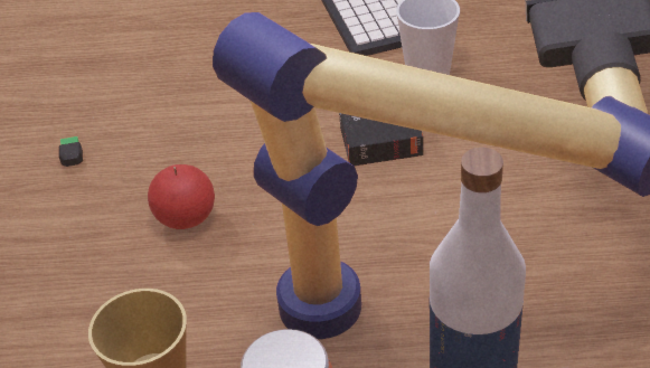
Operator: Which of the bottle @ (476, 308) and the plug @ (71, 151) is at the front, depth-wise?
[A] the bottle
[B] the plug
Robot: A
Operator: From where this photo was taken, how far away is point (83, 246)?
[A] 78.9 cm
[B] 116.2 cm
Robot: B
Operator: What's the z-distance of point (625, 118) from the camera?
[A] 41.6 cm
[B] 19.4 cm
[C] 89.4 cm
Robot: C
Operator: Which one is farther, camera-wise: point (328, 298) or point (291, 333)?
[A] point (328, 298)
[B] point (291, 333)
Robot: A
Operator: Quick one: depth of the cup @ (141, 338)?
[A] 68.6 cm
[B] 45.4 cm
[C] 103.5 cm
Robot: C
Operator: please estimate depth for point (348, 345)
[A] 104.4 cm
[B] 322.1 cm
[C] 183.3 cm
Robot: A
